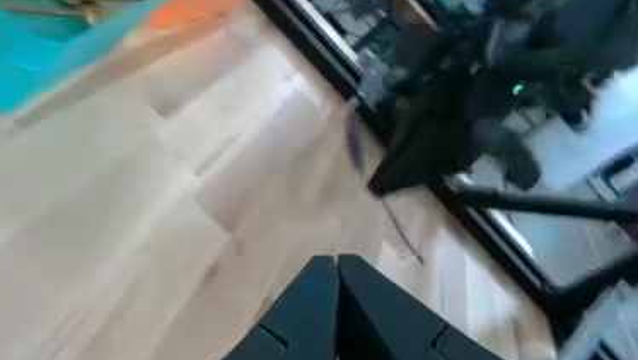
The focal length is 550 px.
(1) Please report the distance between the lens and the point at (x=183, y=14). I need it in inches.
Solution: 19.7
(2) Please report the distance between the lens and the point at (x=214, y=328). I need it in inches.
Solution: 12.7
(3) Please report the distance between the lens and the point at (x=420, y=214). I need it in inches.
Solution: 26.5
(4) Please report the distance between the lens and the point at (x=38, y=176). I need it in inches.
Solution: 11.5
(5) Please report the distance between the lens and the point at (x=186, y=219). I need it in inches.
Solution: 14.3
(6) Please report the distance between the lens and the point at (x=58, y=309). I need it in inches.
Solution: 10.1
